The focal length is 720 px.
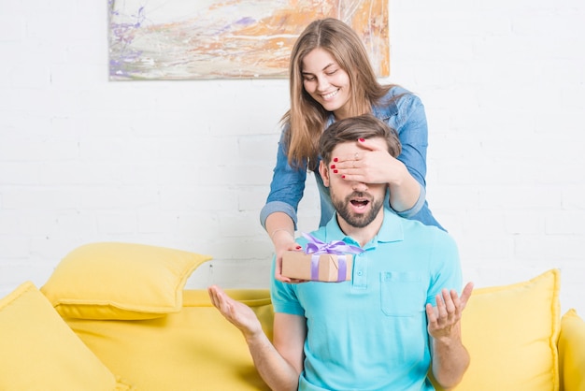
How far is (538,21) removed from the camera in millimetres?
2871

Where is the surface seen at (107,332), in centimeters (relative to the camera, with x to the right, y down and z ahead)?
(-52, 39, 202)

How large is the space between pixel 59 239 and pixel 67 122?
49cm

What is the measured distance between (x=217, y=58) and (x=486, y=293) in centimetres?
142

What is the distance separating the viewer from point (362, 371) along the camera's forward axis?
1.77m

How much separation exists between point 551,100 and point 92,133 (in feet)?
6.14

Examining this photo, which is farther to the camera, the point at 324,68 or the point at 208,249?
the point at 208,249

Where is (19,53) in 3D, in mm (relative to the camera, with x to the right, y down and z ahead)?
(-1106, -573, 2895)

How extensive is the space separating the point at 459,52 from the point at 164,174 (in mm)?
1290

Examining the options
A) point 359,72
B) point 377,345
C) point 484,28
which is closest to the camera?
point 377,345

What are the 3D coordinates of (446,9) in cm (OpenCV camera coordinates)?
(61, -74, 286)

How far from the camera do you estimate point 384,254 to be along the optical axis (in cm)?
181

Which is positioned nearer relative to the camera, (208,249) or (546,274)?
(546,274)

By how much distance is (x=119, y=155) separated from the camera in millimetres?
2916

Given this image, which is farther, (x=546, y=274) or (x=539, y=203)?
(x=539, y=203)

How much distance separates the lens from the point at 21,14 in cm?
288

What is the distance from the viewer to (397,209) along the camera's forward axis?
1962 mm

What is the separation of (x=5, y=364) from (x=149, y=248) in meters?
0.67

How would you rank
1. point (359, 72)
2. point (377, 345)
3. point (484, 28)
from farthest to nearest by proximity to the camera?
point (484, 28) → point (359, 72) → point (377, 345)

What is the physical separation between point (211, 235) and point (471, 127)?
1.14m

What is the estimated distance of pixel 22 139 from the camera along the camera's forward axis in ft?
9.58

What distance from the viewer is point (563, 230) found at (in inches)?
116

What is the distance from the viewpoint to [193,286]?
118 inches
